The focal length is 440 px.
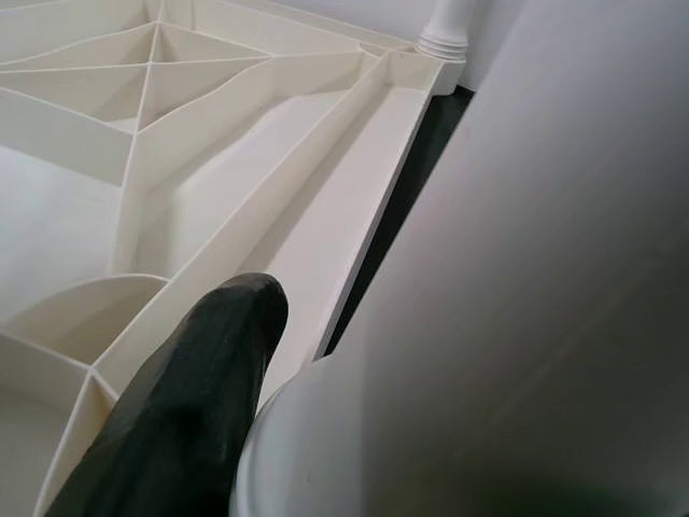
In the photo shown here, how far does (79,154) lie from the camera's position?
21.3 cm

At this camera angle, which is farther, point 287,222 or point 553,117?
point 287,222

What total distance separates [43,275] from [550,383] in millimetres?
173

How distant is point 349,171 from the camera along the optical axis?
0.821 feet

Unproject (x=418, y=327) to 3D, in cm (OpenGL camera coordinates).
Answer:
(1.1, -1.1, -6.1)

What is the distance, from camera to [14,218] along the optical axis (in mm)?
185

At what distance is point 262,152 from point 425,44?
0.748 feet

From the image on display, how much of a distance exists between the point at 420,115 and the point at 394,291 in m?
0.285

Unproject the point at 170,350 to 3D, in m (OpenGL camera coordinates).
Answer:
(-0.026, -0.014, -0.064)

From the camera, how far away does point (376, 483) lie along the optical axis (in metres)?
0.062

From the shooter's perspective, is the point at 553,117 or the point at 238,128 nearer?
the point at 553,117

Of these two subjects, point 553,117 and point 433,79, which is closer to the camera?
point 553,117

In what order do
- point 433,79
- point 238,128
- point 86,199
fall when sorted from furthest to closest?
1. point 433,79
2. point 238,128
3. point 86,199

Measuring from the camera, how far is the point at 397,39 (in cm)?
43.0

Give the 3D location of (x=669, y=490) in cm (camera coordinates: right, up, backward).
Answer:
(4.6, -3.3, -6.1)

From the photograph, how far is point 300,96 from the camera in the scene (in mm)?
351

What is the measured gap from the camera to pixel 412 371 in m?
0.061

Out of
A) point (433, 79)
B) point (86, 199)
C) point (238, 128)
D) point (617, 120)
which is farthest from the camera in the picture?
point (433, 79)

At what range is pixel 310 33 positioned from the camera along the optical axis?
420 mm

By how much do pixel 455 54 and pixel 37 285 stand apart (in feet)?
1.261

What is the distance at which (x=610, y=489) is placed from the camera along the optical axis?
6.0 cm

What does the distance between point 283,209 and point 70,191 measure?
0.335ft

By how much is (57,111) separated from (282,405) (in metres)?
0.206
